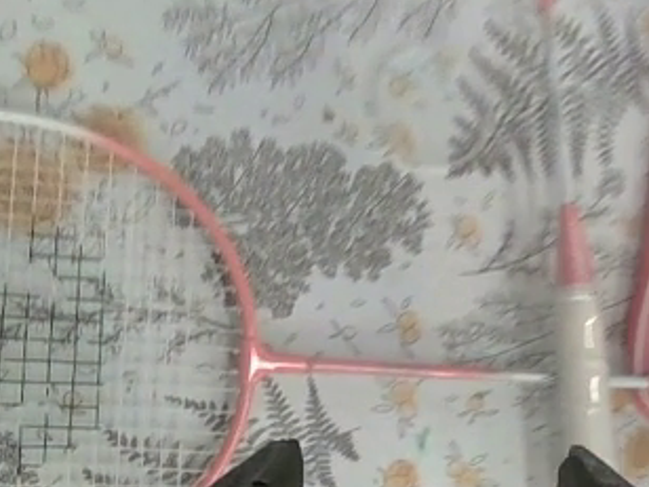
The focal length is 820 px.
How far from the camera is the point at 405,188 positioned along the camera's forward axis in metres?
0.431

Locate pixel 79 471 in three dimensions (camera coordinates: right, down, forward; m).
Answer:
(-0.108, 0.101, 0.369)

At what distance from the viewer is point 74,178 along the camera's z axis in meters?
0.386

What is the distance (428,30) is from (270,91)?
9.4 cm

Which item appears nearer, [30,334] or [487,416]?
[30,334]

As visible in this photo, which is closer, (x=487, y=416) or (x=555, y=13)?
(x=487, y=416)

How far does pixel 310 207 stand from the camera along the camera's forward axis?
0.415 m

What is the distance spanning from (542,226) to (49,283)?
25.3 cm

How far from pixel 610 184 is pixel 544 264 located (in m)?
0.066

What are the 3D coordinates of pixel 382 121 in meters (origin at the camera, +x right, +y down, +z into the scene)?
(0.031, -0.062, 0.432)

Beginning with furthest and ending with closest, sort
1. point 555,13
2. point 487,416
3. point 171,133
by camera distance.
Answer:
point 555,13, point 487,416, point 171,133

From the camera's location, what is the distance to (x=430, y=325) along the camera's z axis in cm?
42.5

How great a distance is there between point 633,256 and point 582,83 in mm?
103

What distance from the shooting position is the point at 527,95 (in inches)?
18.07

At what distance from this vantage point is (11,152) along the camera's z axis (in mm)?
380

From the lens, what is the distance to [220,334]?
39.5 cm

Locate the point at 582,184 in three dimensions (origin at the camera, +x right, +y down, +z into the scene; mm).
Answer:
(147, -34, 463)

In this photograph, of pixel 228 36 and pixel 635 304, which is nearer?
pixel 228 36

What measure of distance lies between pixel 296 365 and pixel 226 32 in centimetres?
16.1

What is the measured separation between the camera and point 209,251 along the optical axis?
398 millimetres

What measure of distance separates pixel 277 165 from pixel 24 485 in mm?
185

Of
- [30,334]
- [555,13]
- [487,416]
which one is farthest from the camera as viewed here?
[555,13]

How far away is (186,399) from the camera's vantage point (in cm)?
38.6
